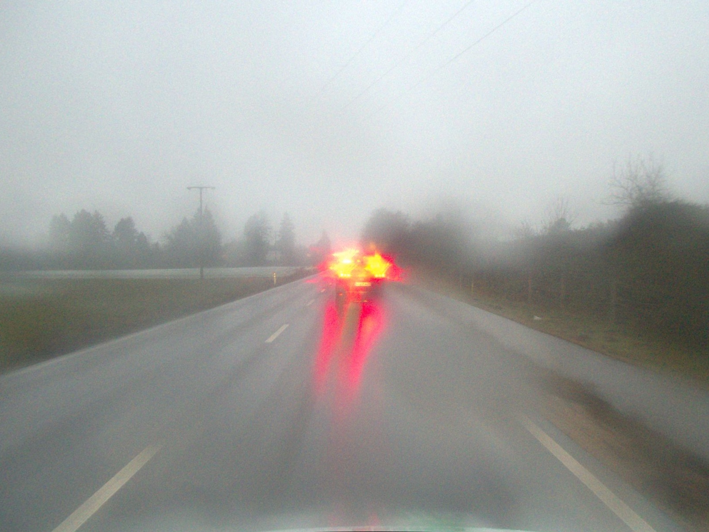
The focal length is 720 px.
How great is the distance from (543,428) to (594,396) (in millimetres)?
2404

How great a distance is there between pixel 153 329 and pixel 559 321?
11562 millimetres

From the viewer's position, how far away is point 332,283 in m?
22.1

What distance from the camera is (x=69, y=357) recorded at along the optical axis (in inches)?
505

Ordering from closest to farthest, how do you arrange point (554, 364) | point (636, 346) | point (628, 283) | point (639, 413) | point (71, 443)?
point (71, 443), point (639, 413), point (554, 364), point (636, 346), point (628, 283)

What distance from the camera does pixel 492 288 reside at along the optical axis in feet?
127

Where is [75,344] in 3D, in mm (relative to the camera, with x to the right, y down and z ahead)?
(-6013, 1610, 15609)

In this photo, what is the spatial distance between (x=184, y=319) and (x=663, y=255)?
14248mm

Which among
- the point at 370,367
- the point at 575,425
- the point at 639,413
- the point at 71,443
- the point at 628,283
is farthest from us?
the point at 370,367

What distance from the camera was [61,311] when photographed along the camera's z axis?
139 ft

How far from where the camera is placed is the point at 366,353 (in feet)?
72.5

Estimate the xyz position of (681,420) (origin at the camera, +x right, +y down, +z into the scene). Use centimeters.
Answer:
(375, 168, 814)

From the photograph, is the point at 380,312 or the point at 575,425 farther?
the point at 380,312

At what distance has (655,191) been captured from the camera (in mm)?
44528

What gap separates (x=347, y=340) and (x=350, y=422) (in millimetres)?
15239

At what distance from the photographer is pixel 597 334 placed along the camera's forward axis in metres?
17.6

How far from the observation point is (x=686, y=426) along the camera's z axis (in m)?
7.79

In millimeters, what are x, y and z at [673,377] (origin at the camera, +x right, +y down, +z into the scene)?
(5248, 1736, 11648)

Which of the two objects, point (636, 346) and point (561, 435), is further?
point (636, 346)

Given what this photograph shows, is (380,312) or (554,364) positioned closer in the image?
(554,364)

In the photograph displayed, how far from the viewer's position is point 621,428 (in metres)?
7.48

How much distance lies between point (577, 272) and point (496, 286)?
14.1 metres

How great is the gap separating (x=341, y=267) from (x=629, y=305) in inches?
353
